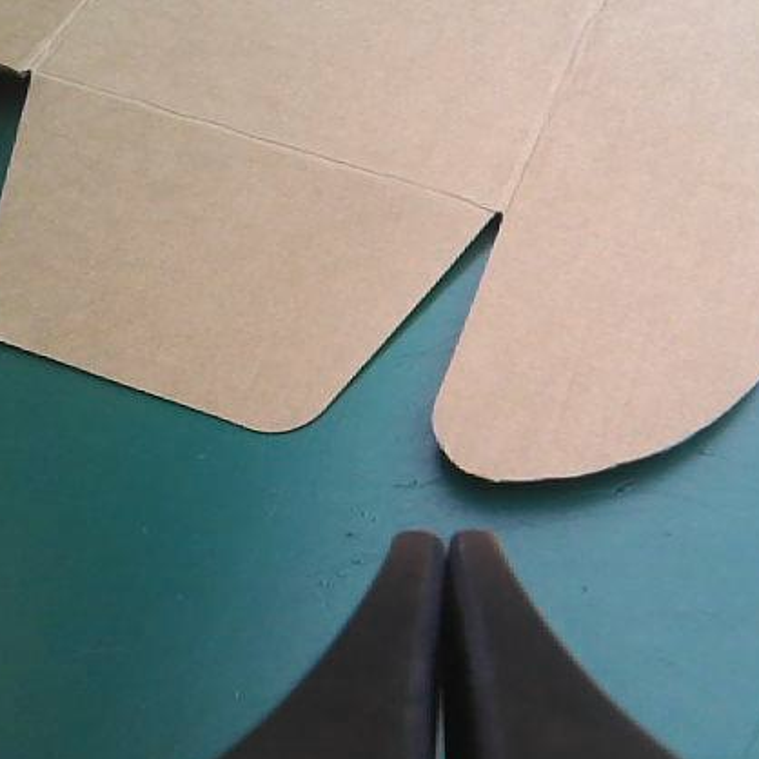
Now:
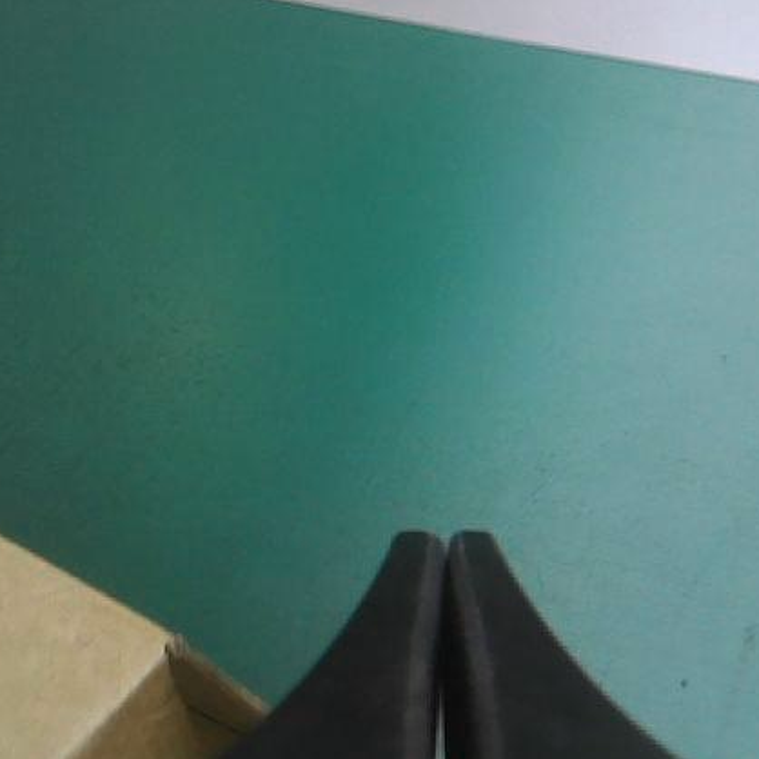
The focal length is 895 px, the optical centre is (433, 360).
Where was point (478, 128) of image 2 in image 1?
out of view
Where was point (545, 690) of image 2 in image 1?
on the gripper
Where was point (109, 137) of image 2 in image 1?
out of view
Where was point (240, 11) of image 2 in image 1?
out of view
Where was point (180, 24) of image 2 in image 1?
out of view
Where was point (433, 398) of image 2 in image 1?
out of view
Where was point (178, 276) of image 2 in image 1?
out of view
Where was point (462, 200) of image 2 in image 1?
out of view
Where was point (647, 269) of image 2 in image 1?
out of view
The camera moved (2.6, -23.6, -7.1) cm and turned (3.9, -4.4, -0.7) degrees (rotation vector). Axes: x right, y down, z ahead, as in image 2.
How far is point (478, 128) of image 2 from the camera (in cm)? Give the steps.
Same point in image 1: out of view, so can't triangulate
Estimated depth ≈ 59.5 cm
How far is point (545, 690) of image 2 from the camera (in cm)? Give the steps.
Same point in image 1: it moves with the camera, so can't triangulate
Estimated depth ≈ 8.1 cm
